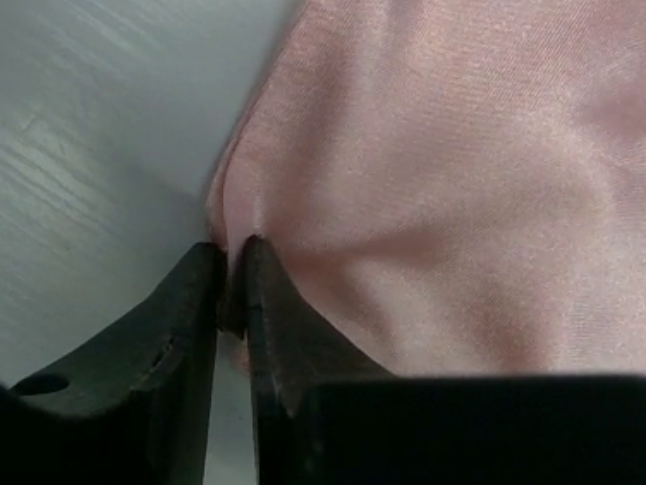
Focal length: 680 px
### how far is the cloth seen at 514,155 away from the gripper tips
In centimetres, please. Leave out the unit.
6.6

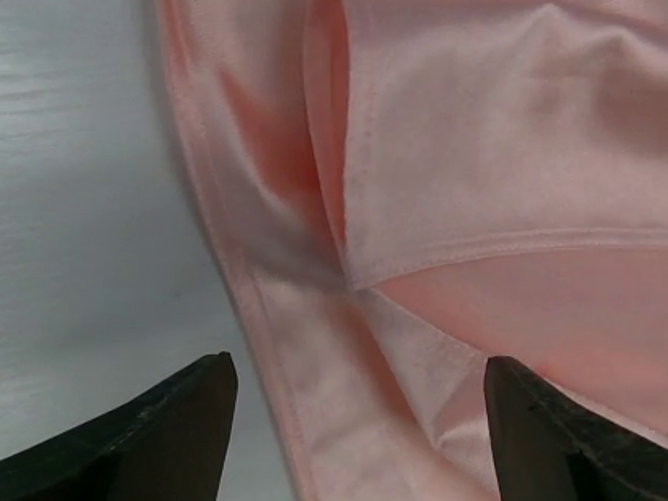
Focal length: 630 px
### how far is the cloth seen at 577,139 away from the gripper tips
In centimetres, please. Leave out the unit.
12.0

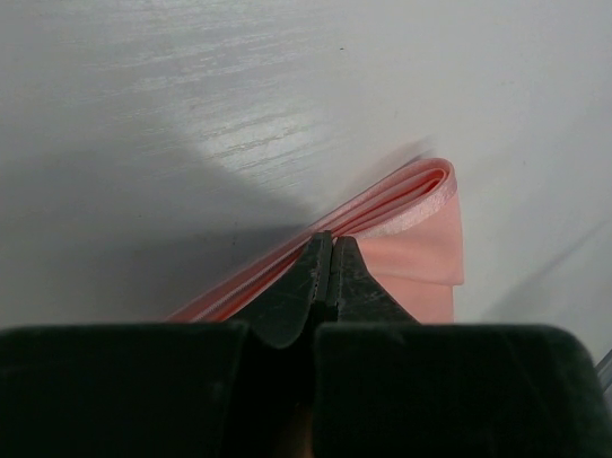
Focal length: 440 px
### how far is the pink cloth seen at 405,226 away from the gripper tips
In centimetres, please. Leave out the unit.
3.5

